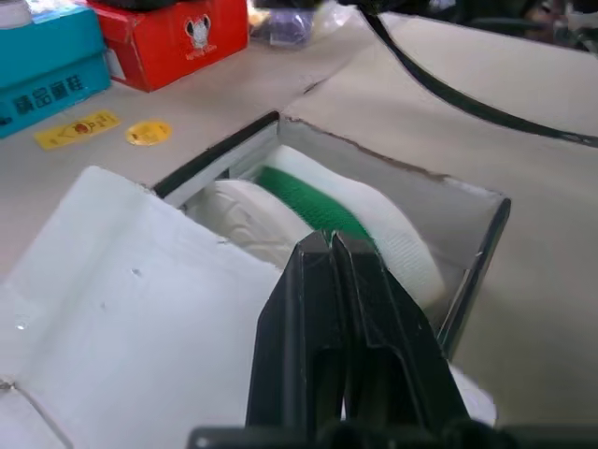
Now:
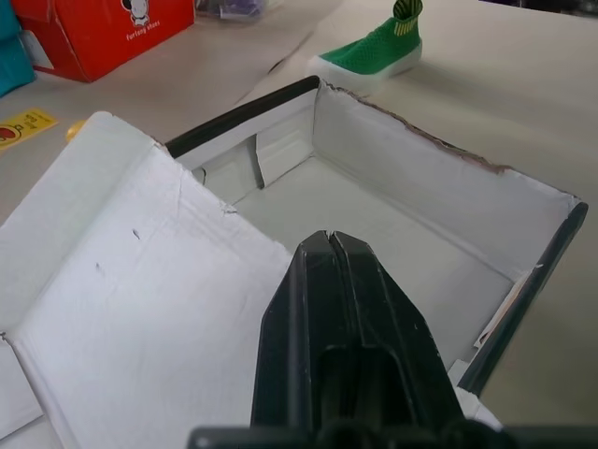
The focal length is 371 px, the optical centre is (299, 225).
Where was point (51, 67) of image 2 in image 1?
[124, 78]
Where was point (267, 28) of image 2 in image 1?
[310, 55]
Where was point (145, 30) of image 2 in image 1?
[203, 52]
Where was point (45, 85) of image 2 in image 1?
[117, 92]
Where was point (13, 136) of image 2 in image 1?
[86, 131]
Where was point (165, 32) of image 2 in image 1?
[221, 54]
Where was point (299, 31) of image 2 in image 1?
[339, 58]
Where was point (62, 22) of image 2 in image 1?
[136, 43]
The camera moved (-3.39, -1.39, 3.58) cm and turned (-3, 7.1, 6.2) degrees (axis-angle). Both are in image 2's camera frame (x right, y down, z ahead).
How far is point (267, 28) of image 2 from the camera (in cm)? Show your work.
Match in image 1: (310, 55)
Lens distortion: small
Without the rotation = (310, 55) rotated by (3, -7.1, -6.2) degrees = (244, 32)
Parallax in x = 244 − 267 = -23 px
Pixels from centre = 244 − 299 = -55 px
Depth = (focal length × move right − pixels from centre × move ahead) ÷ parallax = (371 × (-3.39) − (-55) × 3.58) ÷ (-23) = (-1257.69 − (-196.9)) ÷ (-23) = -1060.79 ÷ (-23) = 46.1 cm
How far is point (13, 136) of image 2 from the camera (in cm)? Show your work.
Match in image 1: (86, 131)
Lens distortion: small
Without the rotation = (86, 131) rotated by (3, -7.1, -6.2) degrees = (5, 130)
Parallax in x = 5 − 13 = -8 px, too small to triangulate
Depth ≈ 29.4 cm
